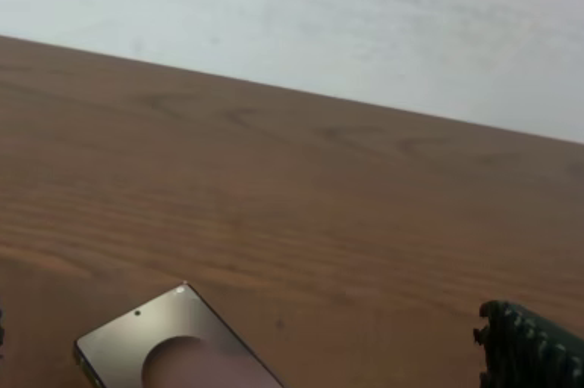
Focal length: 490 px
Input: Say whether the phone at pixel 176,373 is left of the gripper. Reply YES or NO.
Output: YES.
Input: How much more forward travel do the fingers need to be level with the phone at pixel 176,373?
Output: 4.2in.
